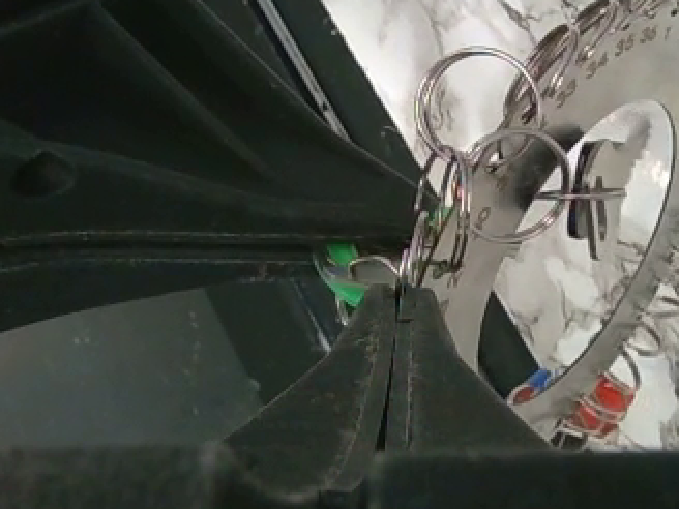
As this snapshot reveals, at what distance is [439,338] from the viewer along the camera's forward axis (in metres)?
0.114

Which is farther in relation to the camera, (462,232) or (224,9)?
(224,9)

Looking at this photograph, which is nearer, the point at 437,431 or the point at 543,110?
the point at 437,431

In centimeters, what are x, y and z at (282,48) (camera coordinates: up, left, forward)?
(10.8, 2.9, 42.5)

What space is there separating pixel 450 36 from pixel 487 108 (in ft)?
0.125

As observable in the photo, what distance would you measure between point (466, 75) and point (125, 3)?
21.8 centimetres

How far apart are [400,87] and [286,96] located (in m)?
0.212

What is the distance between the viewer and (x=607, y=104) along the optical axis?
0.540ft

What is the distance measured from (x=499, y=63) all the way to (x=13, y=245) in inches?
9.93

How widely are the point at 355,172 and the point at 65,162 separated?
62 mm

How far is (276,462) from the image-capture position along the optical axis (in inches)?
2.97

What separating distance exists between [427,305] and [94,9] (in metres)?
0.084

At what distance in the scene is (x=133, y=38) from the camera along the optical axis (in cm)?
15.8

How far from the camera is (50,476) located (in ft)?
0.117

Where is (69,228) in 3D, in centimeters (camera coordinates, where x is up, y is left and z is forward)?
(0.4, 4.4, 13.9)

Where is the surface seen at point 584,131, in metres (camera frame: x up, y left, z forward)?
(0.026, -0.051, 0.163)

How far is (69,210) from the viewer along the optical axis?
0.136m

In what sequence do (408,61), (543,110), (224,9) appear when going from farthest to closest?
(224,9) > (408,61) > (543,110)

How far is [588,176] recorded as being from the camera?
0.166 meters

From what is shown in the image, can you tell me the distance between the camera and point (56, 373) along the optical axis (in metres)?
0.588

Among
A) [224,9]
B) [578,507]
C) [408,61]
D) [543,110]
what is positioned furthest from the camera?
[224,9]

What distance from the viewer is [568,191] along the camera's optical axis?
0.536 ft
